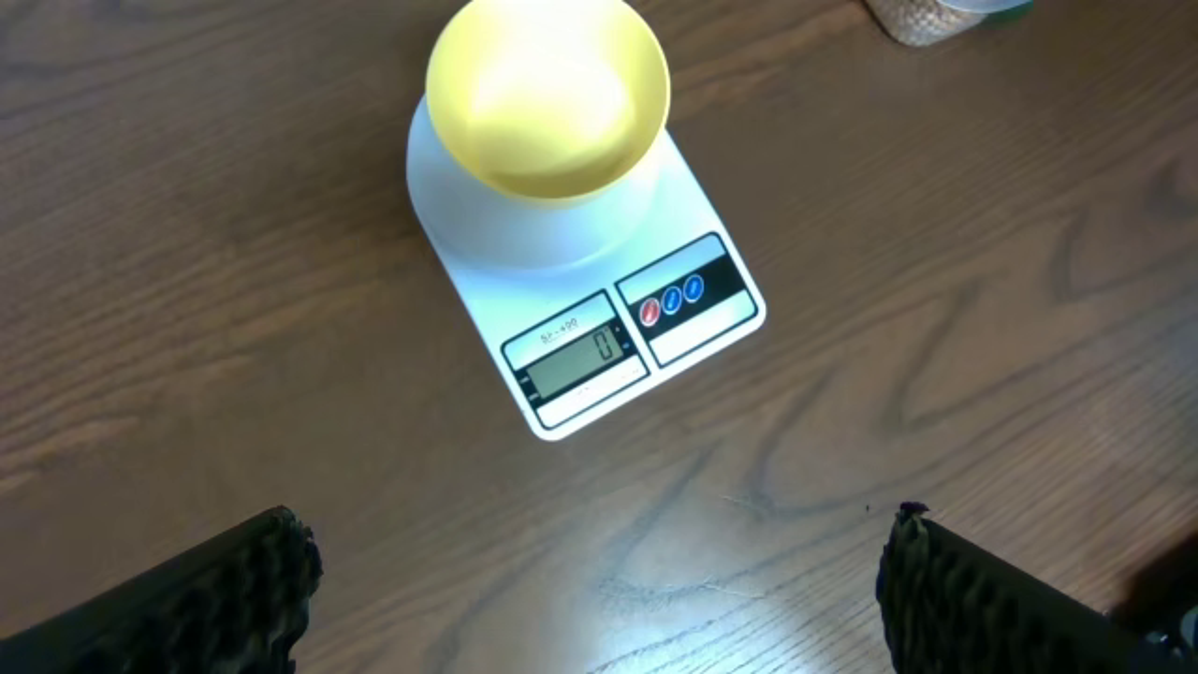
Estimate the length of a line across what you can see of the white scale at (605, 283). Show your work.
True size: about 15.0 cm
Opposite edges: (457, 289), (685, 165)
Size in pixels = sqrt((685 - 457)^2 + (289 - 165)^2) = 260 px
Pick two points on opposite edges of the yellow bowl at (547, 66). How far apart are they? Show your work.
True size: about 11.8 cm
Opposite edges: (427, 100), (669, 100)
Size in pixels = 669 - 427 = 242 px
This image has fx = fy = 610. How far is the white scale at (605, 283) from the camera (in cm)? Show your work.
Depth = focal length * true size / size in pixels = 610 * 15.0 / 260 = 35.2 cm
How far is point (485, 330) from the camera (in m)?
0.34
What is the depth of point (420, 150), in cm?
33.6
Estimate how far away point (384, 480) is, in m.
0.34
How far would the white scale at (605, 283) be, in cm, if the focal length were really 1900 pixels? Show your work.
Depth = focal length * true size / size in pixels = 1900 * 15.0 / 260 = 109.6 cm
